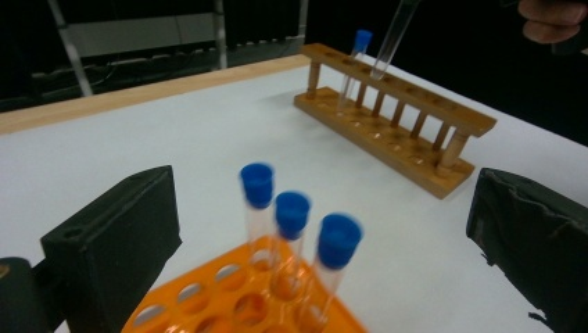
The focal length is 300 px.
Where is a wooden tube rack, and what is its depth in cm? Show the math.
Pixel: (425, 161)
Edge pixels: (369, 150), (401, 79)
Span in pixels = √((401 − 369)² + (150 − 79)²) = 78 px
Physical span ≈ 8.6 cm
Distance from the camera = focal length × physical span / span in pixels = 300 × 8.6 / 78 = 33.1 cm
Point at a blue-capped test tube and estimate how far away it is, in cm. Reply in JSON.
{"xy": [341, 233], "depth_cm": 11.5}
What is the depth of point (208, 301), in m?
0.164
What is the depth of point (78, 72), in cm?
144.3
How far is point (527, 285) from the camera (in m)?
0.069
